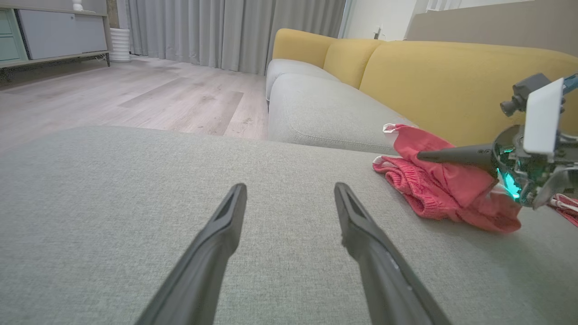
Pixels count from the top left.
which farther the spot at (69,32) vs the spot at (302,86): the spot at (69,32)
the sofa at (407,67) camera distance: 1.07 m
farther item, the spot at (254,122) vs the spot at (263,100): the spot at (263,100)
